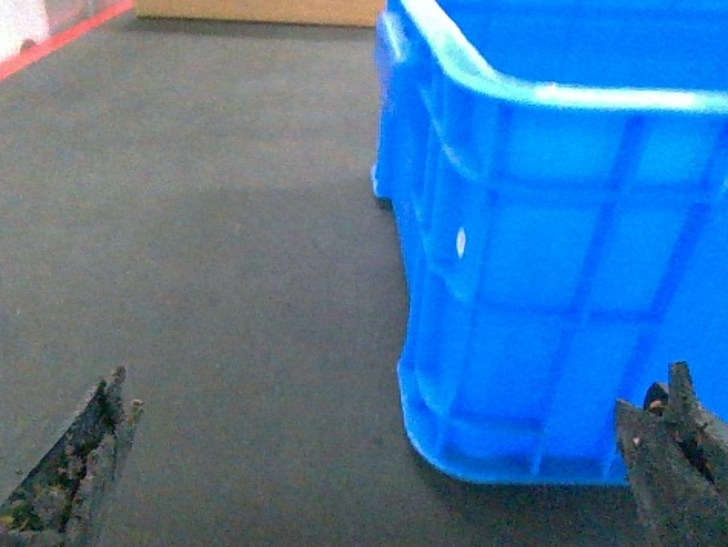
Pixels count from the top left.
(1) Can you tell me whether pixel x=495, y=520 or the worktop at x=178, y=269 is closer to the camera?
Solution: Pixel x=495, y=520
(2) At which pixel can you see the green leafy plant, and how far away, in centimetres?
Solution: No green leafy plant in view, so I can't say.
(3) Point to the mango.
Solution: I don't see a mango.
